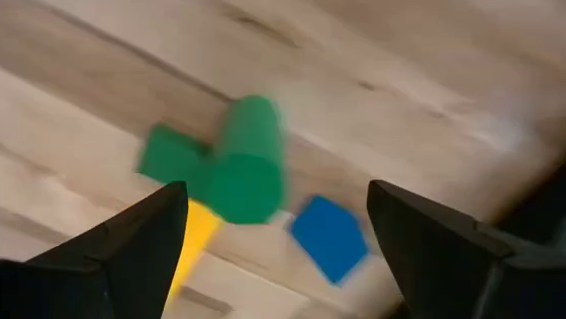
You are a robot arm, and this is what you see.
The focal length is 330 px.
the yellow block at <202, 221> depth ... 180 mm
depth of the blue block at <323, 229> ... 179 mm
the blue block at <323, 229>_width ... 38 mm
